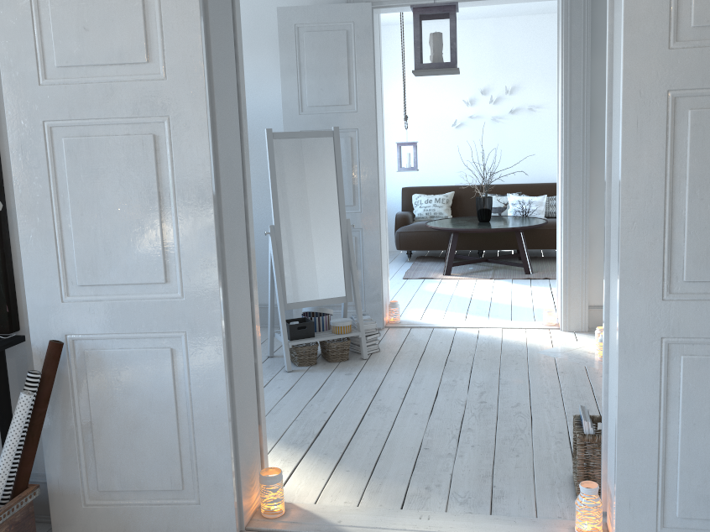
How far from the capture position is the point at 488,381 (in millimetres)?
4265

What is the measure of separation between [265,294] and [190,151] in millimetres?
3421

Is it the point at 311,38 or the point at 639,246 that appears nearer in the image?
the point at 639,246

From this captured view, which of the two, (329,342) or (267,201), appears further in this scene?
(267,201)

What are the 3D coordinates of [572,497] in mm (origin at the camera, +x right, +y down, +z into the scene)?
(838, 890, 2863)

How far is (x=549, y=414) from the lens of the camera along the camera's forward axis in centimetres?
373

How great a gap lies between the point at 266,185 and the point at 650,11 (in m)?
3.88

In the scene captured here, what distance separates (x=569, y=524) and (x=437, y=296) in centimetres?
409

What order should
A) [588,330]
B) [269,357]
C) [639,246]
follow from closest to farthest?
[639,246] < [269,357] < [588,330]

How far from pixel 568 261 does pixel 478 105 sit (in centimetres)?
431

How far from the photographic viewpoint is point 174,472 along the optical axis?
261cm

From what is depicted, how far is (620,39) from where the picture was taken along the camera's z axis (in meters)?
2.22

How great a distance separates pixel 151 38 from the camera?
238 centimetres

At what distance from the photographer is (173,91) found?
239 cm

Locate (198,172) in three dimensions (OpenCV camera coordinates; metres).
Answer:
(-0.51, -0.31, 2.43)

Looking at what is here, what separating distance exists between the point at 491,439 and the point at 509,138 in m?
6.22

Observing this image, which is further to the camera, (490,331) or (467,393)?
(490,331)

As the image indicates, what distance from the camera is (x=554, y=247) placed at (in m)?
8.20

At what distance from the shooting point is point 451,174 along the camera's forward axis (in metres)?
9.28

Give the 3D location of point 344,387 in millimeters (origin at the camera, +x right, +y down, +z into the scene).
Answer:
(-60, 697, 4279)

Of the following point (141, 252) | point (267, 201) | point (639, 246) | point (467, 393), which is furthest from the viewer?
point (267, 201)

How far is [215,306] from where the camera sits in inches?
98.4

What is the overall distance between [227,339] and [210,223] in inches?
16.6
